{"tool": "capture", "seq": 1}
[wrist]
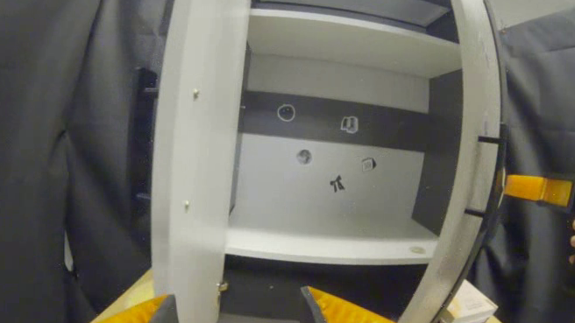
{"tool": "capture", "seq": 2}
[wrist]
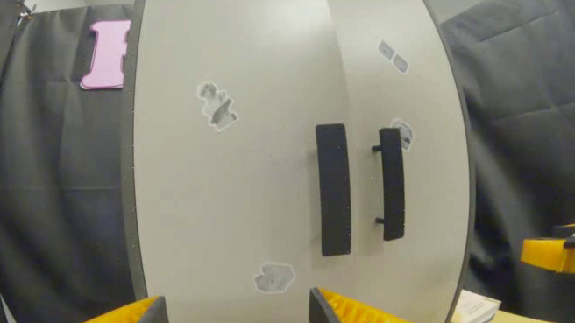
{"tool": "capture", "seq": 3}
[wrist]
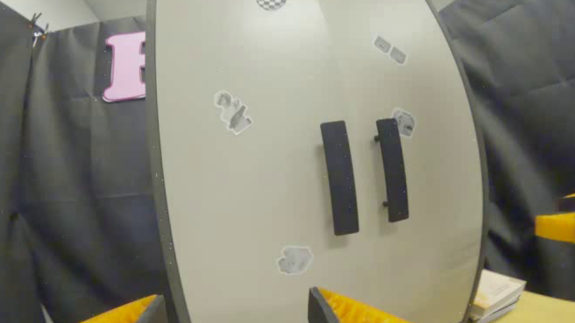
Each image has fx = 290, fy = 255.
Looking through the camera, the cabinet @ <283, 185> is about 37 centimetres away.
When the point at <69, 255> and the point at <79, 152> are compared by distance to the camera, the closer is the point at <69, 255>.
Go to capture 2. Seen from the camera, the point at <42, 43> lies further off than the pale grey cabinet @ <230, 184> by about 40 centimetres.
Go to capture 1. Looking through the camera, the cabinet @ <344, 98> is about 74 centimetres away.
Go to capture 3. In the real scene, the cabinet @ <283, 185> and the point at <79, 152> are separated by 83 centimetres, point to point.
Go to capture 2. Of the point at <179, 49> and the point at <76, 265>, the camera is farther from the point at <76, 265>.
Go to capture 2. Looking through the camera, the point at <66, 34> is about 76 centimetres away.
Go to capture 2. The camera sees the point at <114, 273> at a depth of 69 centimetres.
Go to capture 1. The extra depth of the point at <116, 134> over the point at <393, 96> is 14 centimetres.
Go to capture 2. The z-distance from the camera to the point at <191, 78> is 31 centimetres.
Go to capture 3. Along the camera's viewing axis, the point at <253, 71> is 37 centimetres out.
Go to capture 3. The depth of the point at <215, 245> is 35 centimetres.
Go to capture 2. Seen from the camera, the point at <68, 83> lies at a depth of 74 centimetres.
